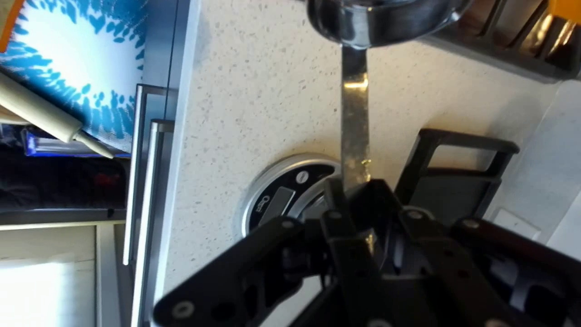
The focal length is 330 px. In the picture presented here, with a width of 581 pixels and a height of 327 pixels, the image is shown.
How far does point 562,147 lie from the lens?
2.001 feet

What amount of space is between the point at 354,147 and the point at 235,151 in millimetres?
198

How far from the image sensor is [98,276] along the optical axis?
884 mm

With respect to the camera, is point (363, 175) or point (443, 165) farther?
point (443, 165)

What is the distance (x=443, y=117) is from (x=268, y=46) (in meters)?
0.298

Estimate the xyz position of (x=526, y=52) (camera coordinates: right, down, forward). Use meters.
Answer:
(0.324, -0.155, 0.460)

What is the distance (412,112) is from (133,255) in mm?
536

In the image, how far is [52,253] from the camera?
0.936 m

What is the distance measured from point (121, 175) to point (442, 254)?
1.034 m

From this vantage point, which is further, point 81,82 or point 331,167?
point 81,82

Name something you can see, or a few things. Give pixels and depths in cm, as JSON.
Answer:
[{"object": "rolling pin", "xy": [41, 106], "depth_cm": 76.4}, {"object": "steel ladle", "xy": [355, 113], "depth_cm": 16.6}]

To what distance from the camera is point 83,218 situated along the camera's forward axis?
0.928 metres

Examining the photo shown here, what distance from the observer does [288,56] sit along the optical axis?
323 mm

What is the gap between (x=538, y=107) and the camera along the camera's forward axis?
0.597 m

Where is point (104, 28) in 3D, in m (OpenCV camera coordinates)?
(-0.412, -0.299, 0.731)

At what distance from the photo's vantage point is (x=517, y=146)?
0.567 m

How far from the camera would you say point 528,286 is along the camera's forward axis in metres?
0.100

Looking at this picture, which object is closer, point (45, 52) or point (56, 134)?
point (45, 52)
